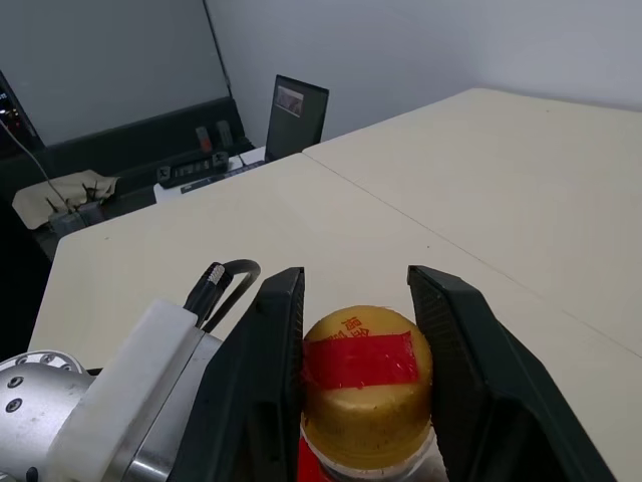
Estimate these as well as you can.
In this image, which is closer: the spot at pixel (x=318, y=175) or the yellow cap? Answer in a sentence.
When the spot at pixel (x=318, y=175) and the yellow cap are compared by distance to the camera, the closer is the yellow cap.
